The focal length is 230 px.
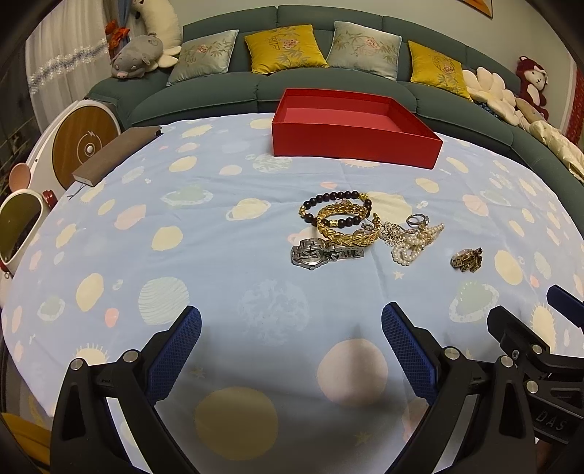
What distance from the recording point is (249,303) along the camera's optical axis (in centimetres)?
15.8

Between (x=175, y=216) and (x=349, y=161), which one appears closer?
(x=175, y=216)

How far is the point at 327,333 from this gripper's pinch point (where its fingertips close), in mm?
36

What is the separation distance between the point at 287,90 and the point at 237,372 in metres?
0.495

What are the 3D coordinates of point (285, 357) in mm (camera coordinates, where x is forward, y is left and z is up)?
(133, 5, -72)

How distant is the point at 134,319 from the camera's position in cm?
14.3

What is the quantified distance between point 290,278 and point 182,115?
1050 millimetres

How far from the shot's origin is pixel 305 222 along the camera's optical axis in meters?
0.210

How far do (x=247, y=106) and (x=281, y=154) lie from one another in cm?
74.7

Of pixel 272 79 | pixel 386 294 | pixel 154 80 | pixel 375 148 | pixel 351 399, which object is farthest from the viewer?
pixel 154 80

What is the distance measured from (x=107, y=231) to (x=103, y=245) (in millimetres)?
24

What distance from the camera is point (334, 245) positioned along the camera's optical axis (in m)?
0.181

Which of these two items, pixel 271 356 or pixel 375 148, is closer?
pixel 271 356

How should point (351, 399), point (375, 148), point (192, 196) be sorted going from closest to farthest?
point (351, 399) → point (192, 196) → point (375, 148)

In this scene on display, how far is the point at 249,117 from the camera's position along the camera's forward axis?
0.411m

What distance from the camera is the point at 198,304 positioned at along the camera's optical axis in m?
0.156

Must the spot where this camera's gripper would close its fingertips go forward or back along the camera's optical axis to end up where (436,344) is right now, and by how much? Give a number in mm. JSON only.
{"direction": "back", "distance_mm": 59}

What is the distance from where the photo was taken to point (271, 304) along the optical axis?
15.8cm

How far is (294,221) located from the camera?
0.693 ft

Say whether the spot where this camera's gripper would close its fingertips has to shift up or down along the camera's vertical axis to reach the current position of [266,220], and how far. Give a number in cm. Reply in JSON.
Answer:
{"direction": "up", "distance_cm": 5.8}

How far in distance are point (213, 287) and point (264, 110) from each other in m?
0.924

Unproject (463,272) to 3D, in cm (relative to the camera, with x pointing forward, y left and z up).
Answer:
(16.8, -16.0, -2.6)

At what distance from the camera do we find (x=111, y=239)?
201 millimetres

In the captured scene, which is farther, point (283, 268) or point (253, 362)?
point (283, 268)

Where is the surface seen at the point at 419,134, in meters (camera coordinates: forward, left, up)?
(0.305, -0.212, 0.186)

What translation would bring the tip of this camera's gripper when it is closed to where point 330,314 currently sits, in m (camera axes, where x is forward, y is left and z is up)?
(0.022, -0.026, -0.014)

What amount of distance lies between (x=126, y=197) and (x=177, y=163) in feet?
0.308
